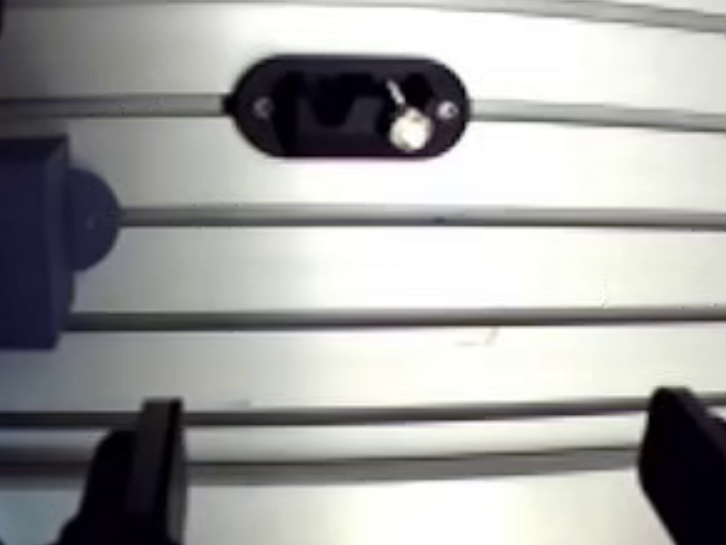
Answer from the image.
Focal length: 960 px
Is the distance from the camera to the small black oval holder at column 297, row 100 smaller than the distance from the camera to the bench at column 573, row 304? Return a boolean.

true

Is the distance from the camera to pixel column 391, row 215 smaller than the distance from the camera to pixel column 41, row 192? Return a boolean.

false

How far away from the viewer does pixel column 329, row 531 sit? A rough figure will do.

47 centimetres

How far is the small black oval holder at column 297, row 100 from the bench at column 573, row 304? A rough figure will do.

17 centimetres

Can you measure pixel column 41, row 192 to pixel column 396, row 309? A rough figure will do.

19 centimetres

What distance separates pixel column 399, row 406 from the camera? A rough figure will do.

47 centimetres

